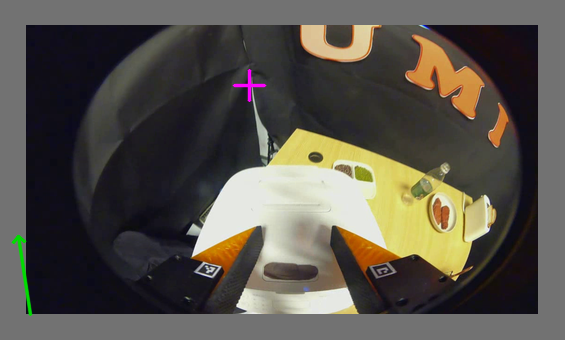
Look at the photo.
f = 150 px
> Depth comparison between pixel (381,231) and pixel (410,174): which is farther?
pixel (410,174)
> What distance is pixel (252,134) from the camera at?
95.8 cm
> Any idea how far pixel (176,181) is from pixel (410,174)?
104.5 cm
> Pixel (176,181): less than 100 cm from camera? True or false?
true
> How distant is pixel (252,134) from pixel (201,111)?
45.2 cm
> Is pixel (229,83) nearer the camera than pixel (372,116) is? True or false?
false
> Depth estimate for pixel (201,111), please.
53.2 cm
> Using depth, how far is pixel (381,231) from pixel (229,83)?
92.1 cm
